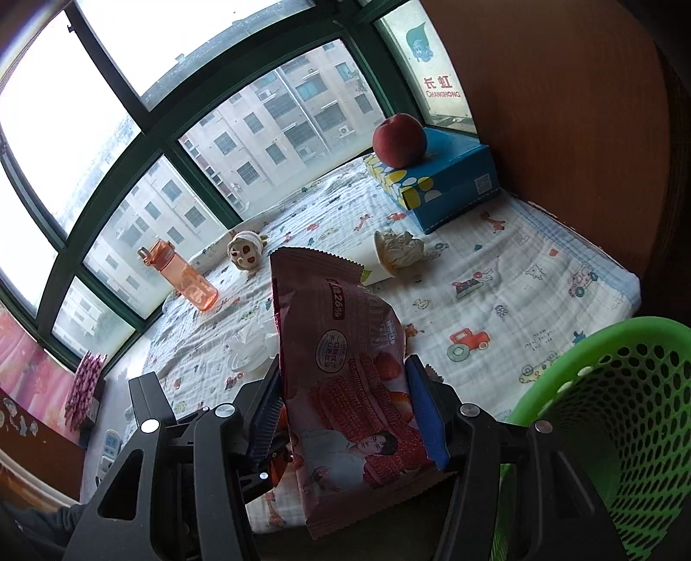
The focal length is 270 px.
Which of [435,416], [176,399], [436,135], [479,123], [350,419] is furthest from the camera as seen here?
[176,399]

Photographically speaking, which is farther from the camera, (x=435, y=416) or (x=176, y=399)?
(x=176, y=399)

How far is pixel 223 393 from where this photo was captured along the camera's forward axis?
384mm

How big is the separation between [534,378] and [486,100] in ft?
1.11

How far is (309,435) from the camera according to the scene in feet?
0.34

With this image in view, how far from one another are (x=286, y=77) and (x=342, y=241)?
0.55m

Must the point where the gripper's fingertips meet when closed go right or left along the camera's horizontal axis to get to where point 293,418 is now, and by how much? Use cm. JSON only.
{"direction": "left", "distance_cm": 2.3}

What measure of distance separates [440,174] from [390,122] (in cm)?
12.0

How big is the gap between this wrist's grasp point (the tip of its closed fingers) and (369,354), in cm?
1.4

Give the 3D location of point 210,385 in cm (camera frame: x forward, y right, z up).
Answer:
(41.7, -24.1, -16.4)

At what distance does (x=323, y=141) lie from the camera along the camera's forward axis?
712 mm

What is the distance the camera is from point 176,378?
495 mm

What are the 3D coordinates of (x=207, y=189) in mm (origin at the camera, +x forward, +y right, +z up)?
(659, -400, 306)

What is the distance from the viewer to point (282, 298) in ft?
0.40

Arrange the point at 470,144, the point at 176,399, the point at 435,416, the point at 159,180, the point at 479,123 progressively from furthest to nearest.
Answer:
the point at 159,180 → the point at 176,399 → the point at 470,144 → the point at 479,123 → the point at 435,416

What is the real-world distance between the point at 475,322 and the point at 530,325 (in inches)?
2.38

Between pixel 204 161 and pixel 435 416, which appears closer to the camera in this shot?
pixel 435 416

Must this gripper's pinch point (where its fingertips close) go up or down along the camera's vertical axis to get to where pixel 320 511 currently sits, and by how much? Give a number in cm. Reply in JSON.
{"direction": "down", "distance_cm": 5.4}

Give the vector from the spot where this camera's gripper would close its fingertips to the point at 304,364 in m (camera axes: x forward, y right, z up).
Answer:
(-0.014, -0.019, 0.005)

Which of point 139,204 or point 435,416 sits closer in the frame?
point 435,416

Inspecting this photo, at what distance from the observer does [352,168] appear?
700 mm

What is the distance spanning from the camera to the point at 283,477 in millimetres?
238

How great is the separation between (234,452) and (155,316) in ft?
3.42

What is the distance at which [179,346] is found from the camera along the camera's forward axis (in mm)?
579

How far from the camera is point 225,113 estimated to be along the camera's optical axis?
572 millimetres

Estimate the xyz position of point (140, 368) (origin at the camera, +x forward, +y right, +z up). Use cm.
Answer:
(67.4, -68.6, -24.9)

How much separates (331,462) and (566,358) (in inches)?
6.66
